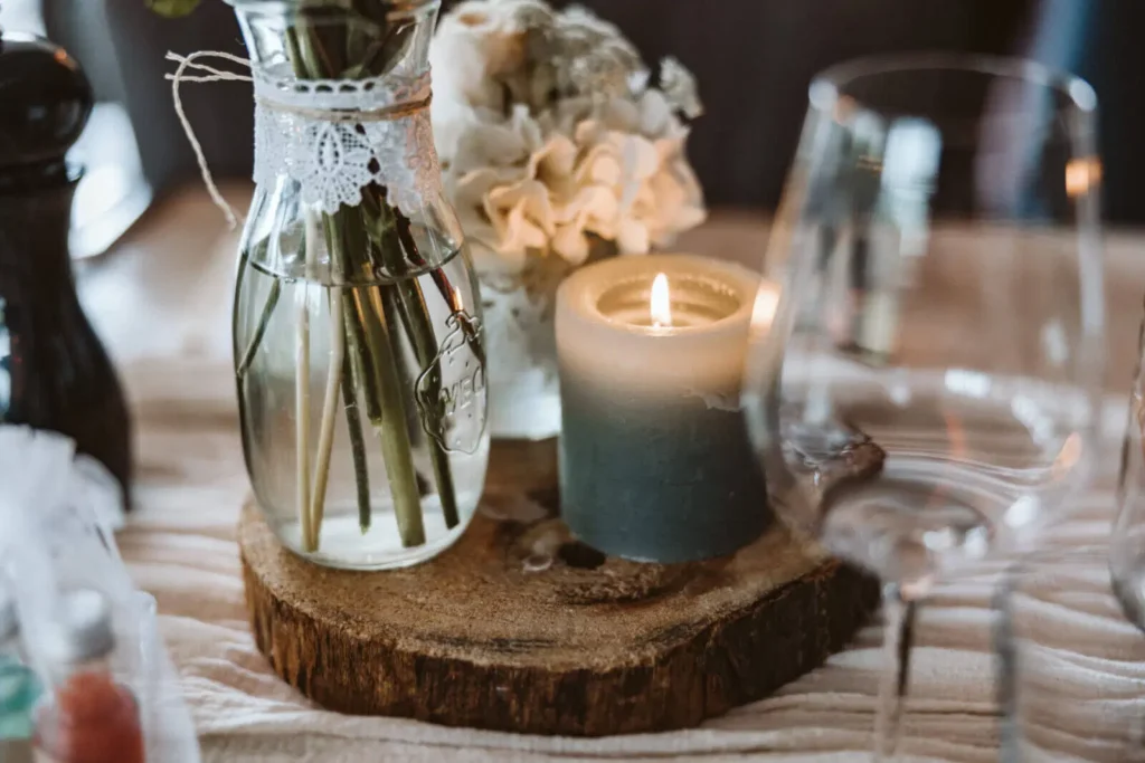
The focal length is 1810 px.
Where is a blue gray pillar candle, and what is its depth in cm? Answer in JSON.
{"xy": [659, 409], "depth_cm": 56.7}
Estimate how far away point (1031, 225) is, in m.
0.451
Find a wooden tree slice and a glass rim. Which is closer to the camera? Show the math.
Wooden tree slice: pixel (546, 623), depth ≈ 55.4 cm
Glass rim: pixel (947, 63), depth ≈ 50.0 cm
Comparison: 50.0 < 55.4
Closer to the camera: glass rim
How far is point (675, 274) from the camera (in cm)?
60.4
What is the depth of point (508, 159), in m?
0.594
